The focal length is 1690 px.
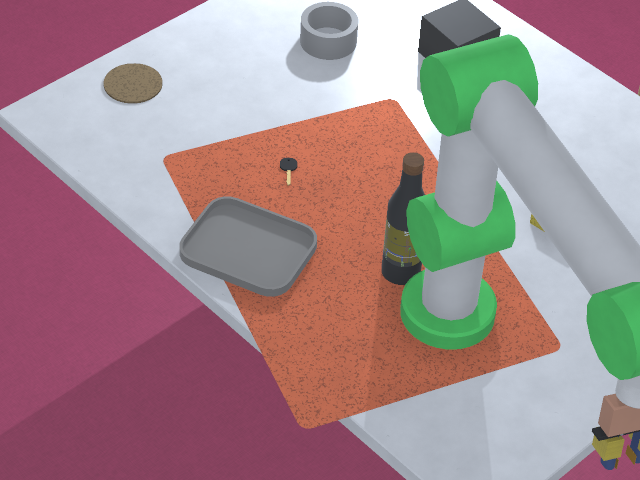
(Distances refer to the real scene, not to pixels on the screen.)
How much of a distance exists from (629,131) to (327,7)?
560 mm

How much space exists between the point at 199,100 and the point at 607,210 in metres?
0.97

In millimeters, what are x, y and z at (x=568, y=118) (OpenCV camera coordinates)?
(414, -202, 2810)

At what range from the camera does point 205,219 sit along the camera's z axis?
102.61 inches

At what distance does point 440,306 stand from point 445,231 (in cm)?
17.1

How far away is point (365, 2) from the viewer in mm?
3002

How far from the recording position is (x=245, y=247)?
8.428 ft

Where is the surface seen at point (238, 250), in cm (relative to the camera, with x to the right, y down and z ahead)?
(-12.4, 1.6, 256.4)

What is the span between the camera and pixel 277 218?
2.60 metres

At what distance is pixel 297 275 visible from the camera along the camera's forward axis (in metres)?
2.53

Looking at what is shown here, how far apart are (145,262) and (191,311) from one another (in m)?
0.17

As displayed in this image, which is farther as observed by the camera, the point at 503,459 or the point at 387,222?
the point at 387,222

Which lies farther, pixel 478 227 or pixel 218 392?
pixel 218 392

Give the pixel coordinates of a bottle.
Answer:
(397, 231)

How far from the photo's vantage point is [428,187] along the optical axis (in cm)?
268.1

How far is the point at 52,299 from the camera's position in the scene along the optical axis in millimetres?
3420

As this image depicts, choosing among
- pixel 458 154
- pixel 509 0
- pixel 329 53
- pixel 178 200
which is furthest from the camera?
pixel 509 0

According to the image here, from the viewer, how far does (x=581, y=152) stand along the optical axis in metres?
2.75
